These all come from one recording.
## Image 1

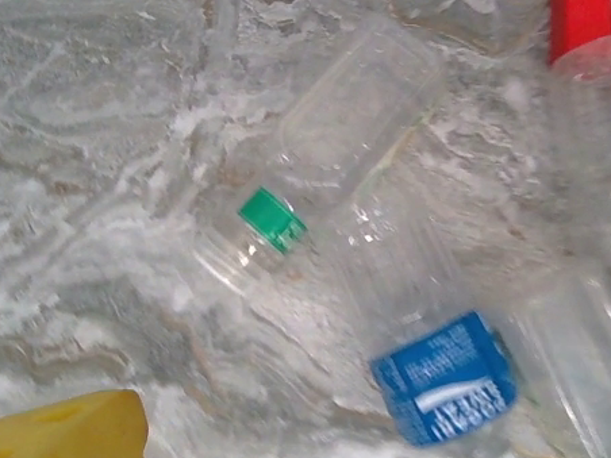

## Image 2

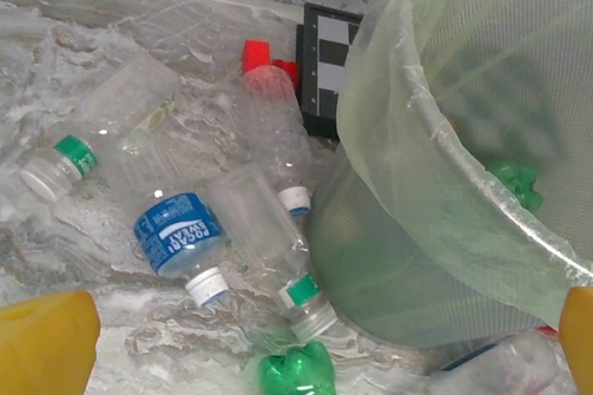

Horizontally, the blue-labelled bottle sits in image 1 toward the right.
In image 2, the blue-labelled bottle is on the left.
